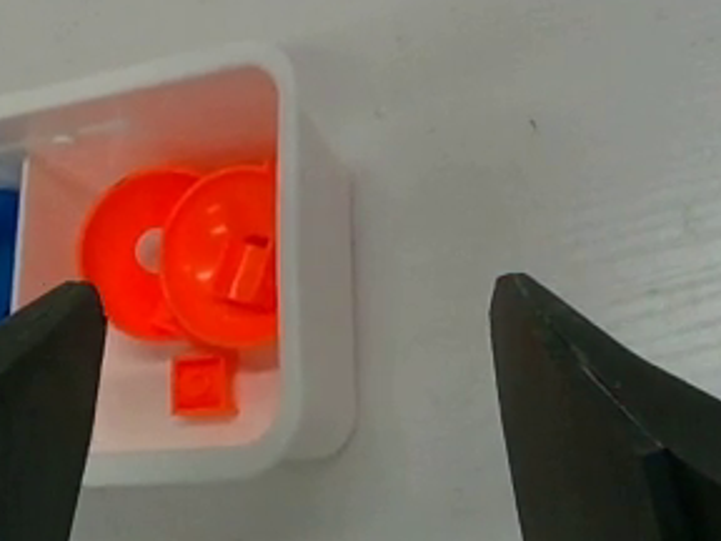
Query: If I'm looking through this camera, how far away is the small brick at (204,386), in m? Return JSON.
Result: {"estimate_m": 0.265}
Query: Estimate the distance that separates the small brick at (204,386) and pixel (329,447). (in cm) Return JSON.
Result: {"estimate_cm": 3.8}
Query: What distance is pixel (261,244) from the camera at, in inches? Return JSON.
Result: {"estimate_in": 10.2}
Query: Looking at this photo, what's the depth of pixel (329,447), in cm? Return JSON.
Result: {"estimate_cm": 25.4}
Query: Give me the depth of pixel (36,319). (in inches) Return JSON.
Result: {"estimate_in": 4.9}
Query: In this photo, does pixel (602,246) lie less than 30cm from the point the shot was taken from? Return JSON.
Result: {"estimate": true}
